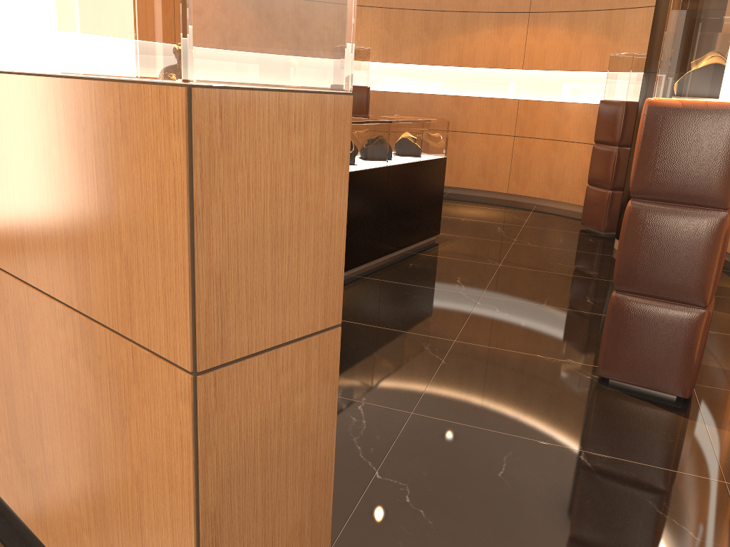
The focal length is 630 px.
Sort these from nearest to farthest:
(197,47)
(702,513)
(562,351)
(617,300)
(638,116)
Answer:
(197,47) < (702,513) < (617,300) < (562,351) < (638,116)

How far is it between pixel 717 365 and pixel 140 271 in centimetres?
364

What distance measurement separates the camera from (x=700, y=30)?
2882 mm

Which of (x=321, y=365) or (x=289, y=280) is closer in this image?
(x=289, y=280)

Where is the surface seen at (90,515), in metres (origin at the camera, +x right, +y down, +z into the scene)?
(-0.70, 0.61, 1.60)

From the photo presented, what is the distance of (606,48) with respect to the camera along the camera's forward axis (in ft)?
26.5

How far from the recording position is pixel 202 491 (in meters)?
1.25

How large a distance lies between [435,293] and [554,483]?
2.41 meters

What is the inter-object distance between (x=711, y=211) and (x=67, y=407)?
284 centimetres

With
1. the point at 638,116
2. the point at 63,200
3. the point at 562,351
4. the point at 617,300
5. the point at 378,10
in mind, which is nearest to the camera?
the point at 63,200

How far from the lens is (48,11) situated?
1.30m

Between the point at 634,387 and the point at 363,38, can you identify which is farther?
the point at 363,38

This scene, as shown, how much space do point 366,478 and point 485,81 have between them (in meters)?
7.76

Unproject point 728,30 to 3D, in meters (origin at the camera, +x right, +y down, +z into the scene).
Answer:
(1.62, -1.09, 2.83)

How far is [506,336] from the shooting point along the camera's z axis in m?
4.03

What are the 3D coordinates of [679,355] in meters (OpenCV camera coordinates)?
(1.59, 0.42, 3.19)

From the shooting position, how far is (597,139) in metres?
7.33

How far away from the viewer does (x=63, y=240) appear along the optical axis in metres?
1.43

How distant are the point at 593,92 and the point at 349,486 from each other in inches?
289

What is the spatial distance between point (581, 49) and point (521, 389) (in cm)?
648

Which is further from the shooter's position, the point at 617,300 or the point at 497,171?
the point at 497,171

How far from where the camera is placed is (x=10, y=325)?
5.71ft

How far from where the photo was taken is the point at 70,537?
1722 mm
